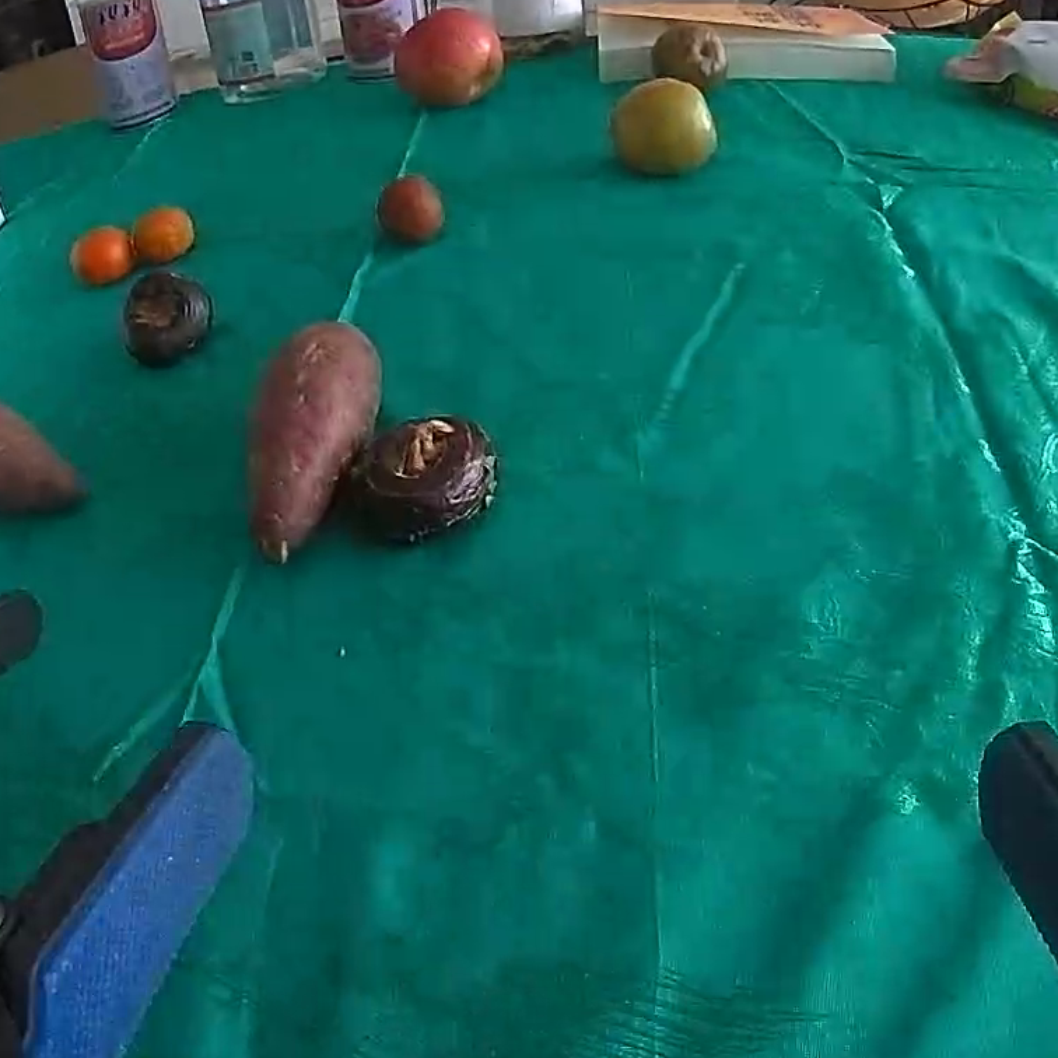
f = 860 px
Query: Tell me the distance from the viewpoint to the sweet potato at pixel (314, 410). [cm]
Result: 24.5cm
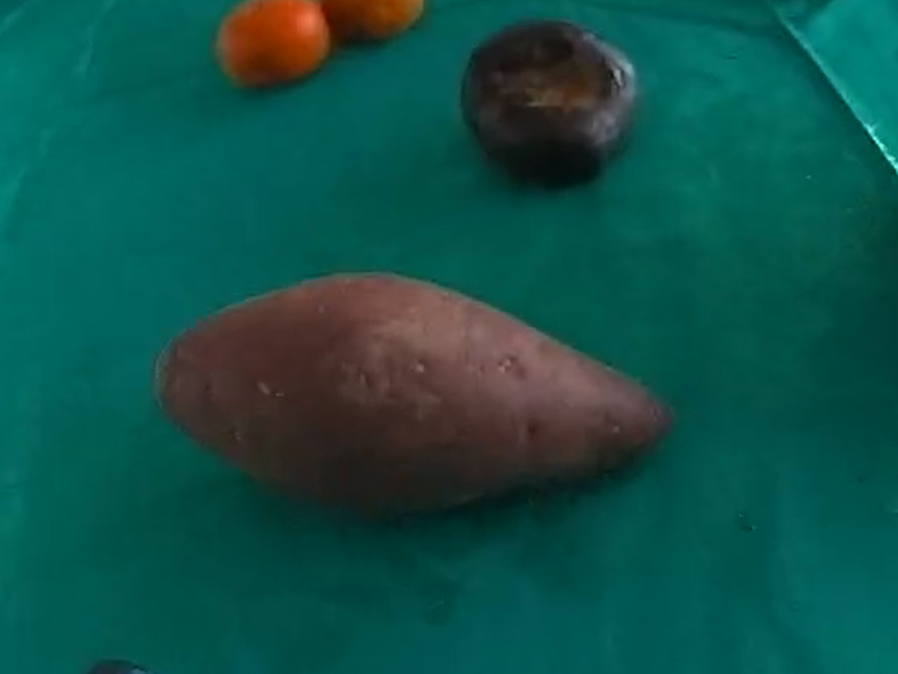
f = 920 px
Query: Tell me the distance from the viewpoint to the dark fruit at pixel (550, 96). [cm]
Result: 20.3cm
